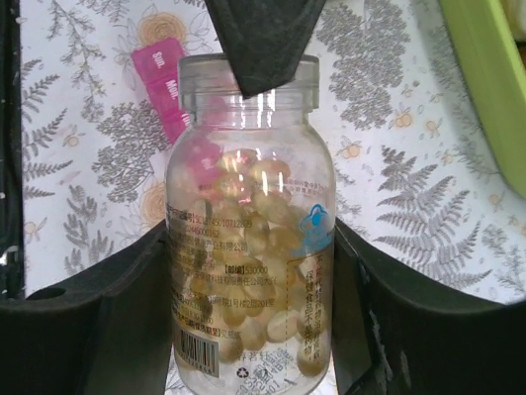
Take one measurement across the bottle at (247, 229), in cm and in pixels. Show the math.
True size ≈ 4.6 cm
Endpoints: (167, 229), (332, 229)
Apparent size = 332 - 167 = 165 px
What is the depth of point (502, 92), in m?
0.304
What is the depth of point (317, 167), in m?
0.106
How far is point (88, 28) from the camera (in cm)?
32.2
